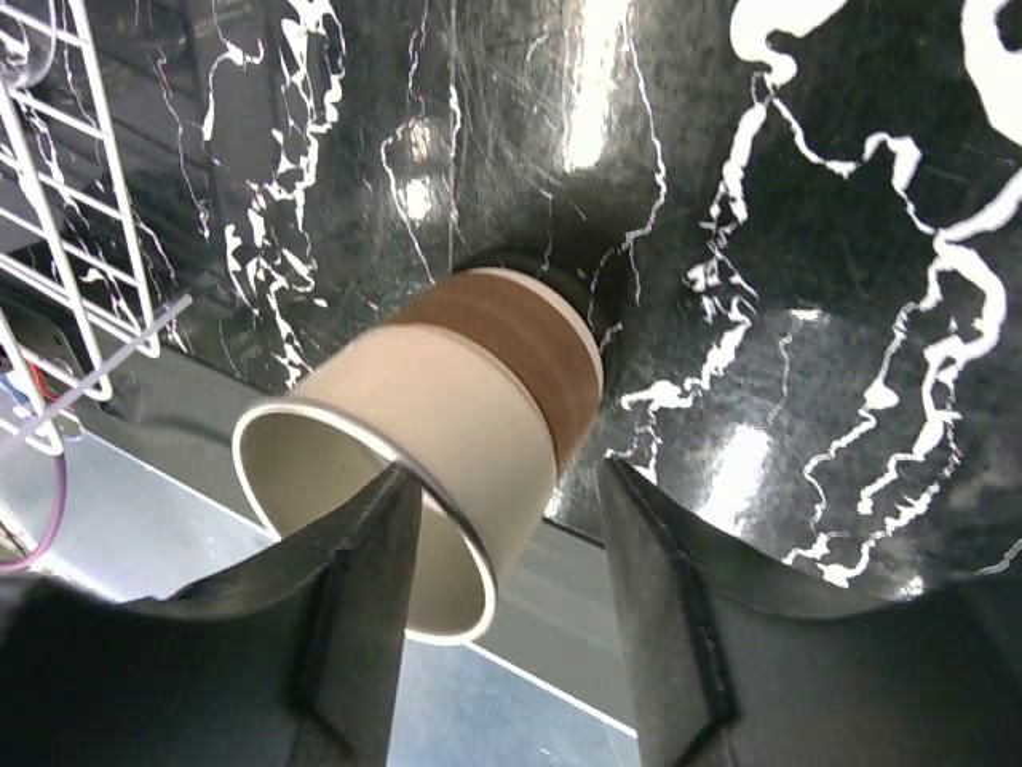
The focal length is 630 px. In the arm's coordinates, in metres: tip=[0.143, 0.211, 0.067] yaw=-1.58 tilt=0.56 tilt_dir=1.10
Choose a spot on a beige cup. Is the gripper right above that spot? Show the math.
Beige cup: at (476, 390)
Going straight down, the gripper lands at: (512, 468)
Gap right in the picture ≈ -0.011 m
Gap up in the picture ≈ 0.017 m
Picture right, in the arm's axes = (cos(yaw), sin(yaw)) = (cos(-1.58), sin(-1.58)) = (-0.009, -1.000)
Picture up, in the arm's axes = (-sin(yaw), cos(yaw)) = (1.000, -0.009)
Move = gap right × picture right + gap up × picture up = -0.011 × (-0.009, -1.000) + 0.017 × (1.000, -0.009) = (0.017, 0.011) m
Goal = tip + move = (0.143, 0.211) + (0.017, 0.011) = (0.160, 0.222) m
Distance to move = √(0.017² + 0.011²) = 0.02025 m
Lined up (within 0.02 m)? 0.02025 ≥ 0.02, so no
